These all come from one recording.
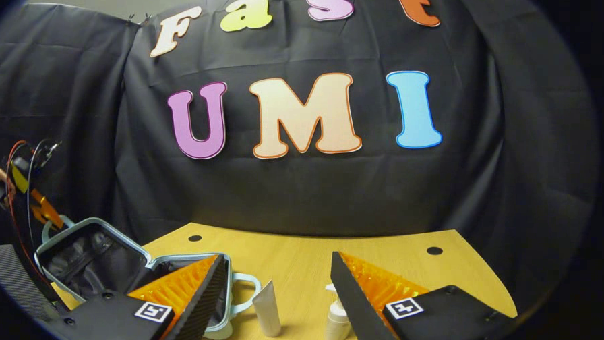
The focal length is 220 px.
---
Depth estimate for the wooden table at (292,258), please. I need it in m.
0.641 m
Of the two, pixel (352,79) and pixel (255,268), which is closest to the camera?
pixel (255,268)
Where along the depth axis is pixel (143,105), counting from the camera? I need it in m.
0.777 m
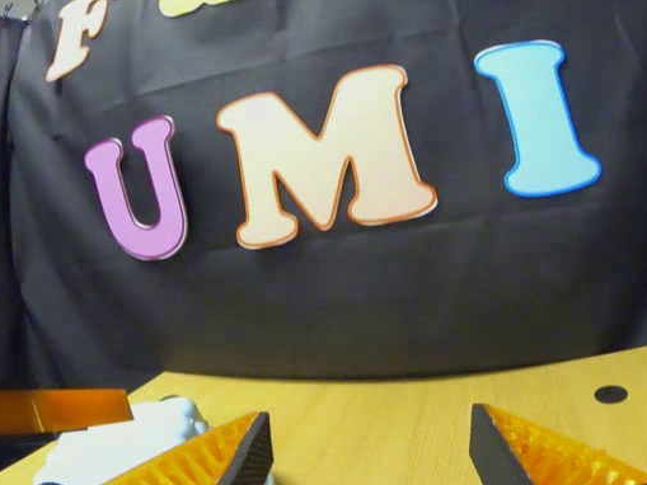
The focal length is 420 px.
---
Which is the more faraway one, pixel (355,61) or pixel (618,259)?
pixel (355,61)
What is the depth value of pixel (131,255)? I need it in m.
0.859 m
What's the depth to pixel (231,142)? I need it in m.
0.766 m
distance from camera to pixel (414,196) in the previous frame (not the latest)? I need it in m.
0.677 m
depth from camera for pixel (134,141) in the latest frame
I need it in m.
0.798 m
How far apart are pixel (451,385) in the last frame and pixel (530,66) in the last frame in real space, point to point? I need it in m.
0.677 m
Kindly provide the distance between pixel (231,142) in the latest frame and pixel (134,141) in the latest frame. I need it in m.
0.240 m
